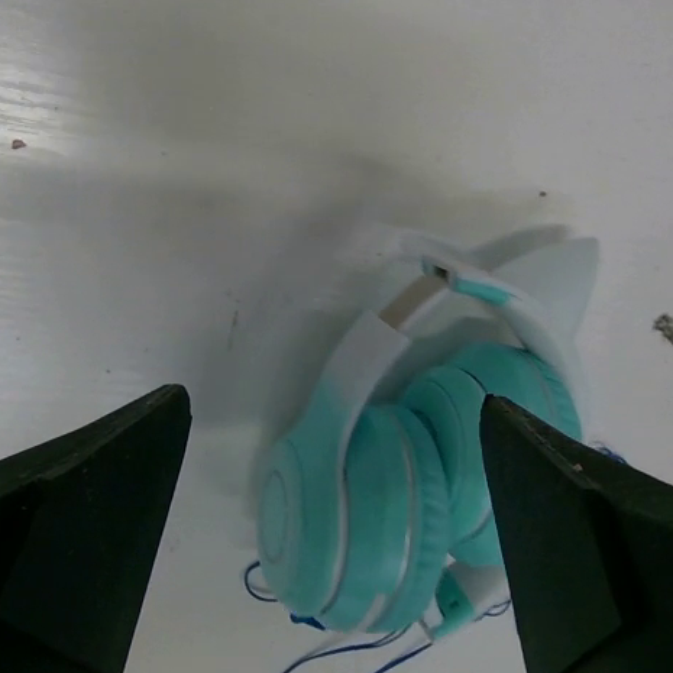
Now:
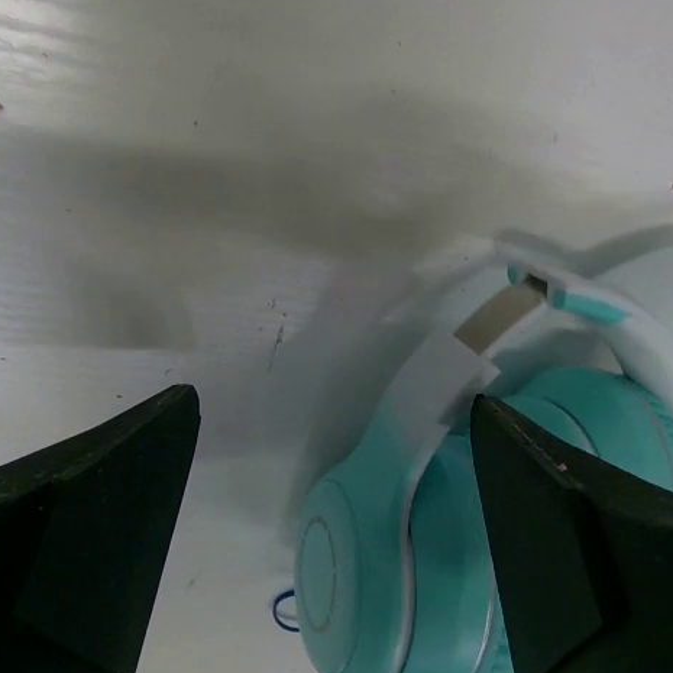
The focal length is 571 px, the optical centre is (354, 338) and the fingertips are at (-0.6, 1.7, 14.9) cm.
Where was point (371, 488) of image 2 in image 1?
[314, 444]
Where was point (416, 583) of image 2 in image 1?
[349, 515]
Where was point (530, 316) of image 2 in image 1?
[435, 297]
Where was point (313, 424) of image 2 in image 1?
[266, 396]
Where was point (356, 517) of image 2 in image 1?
[303, 467]
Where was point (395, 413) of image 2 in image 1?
[334, 382]
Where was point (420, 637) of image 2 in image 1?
[353, 556]
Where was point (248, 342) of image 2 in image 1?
[209, 324]
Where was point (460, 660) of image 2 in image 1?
[386, 573]
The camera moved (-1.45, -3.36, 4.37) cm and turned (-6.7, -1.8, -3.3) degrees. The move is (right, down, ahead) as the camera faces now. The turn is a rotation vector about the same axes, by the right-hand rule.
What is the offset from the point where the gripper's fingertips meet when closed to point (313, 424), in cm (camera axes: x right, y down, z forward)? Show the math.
Same point in image 1: (266, 396)
Lens distortion: small
Without the rotation = (266, 396) rotated by (6.7, 1.8, 3.3) degrees = (283, 324)
Disparity in y = 324 - 424 = -100 px
Pixels from centre = 324 - 338 = -14 px
Depth = (focal length * move down - pixels from centre * move ahead) / disparity = (571 * (-3.36) - (-14) * 4.37) / (-100) = (-1918.56 - (-61.18)) / (-100) = -1857.38 / (-100) = 18.6 cm
Right of the camera = (x - centre x) * depth / focal length = (313 - 354) * 18.6 / 571 = -1.3 cm
Down from the camera = (y - centre y) * depth / focal length = (424 - 338) * 18.6 / 571 = 2.8 cm
Offset = (right, down, depth) - fingertips = (-1.3, 2.8, 18.6) - (-0.6, 1.7, 14.9) = (-0.7, 1.1, 3.7) cm
If I closed now, would that point be between the fingertips? no
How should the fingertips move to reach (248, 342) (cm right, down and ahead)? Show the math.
Same point in image 1: (209, 324)
Lens distortion: small
Without the rotation = (209, 324) rotated by (6.7, 1.8, 3.3) degrees = (230, 249)
Disparity in y = 249 - 342 = -93 px
Pixels from centre = 249 - 338 = -89 px
Depth = (focal length * move down - pixels from centre * move ahead) / disparity = (571 * (-3.36) - (-89) * 4.37) / (-93) = (-1918.56 - (-388.93)) / (-93) = -1529.63 / (-93) = 16.4 cm
Right of the camera = (x - centre x) * depth / focal length = (248 - 354) * 16.4 / 571 = -3.0 cm
Down from the camera = (y - centre y) * depth / focal length = (342 - 338) * 16.4 / 571 = 0.1 cm
Offset = (right, down, depth) - fingertips = (-3.0, 0.1, 16.4) - (-0.6, 1.7, 14.9) = (-2.4, -1.6, 1.5) cm
If I closed now, would that point be between the fingertips? no
